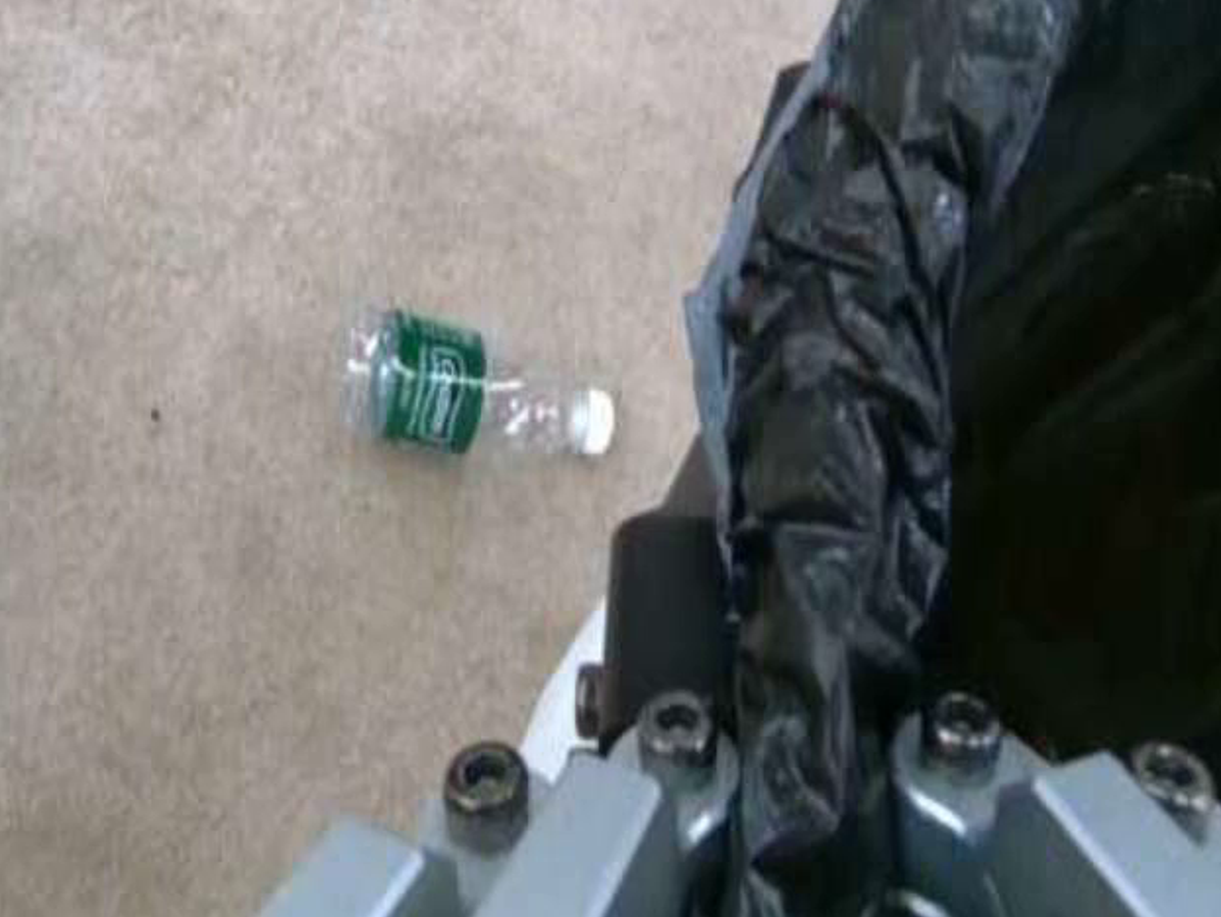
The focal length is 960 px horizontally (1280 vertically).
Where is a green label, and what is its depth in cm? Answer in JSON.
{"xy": [436, 399], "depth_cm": 54.5}
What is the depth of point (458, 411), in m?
0.553
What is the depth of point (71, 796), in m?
0.431
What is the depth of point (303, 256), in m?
0.616
